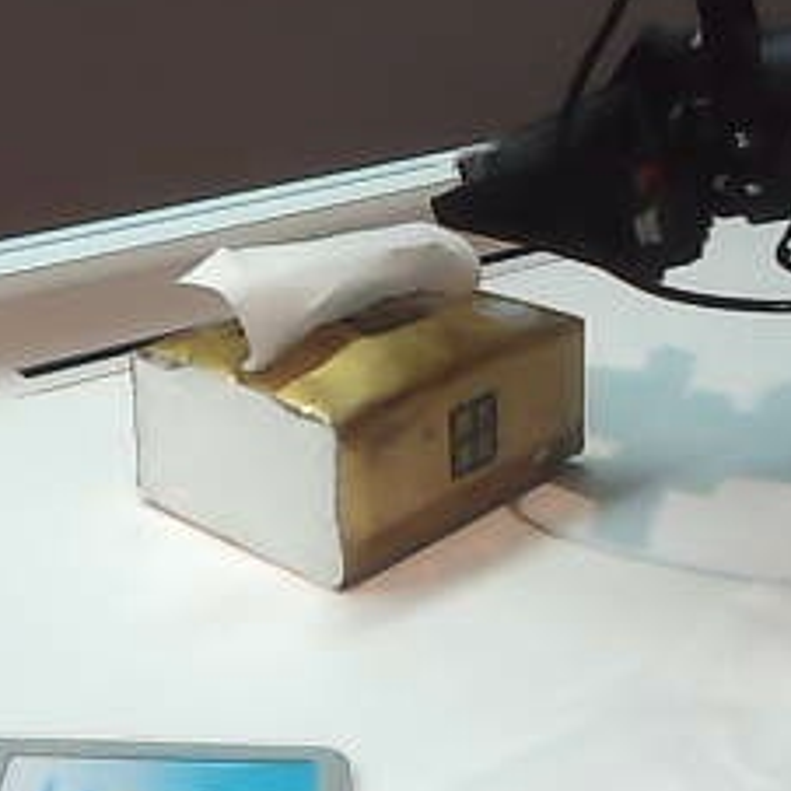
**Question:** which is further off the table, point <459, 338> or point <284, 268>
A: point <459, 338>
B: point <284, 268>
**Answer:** B

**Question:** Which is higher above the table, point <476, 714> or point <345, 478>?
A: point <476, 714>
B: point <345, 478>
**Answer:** B

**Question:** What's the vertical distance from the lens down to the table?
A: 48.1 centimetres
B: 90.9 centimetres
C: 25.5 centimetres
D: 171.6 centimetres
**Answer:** C

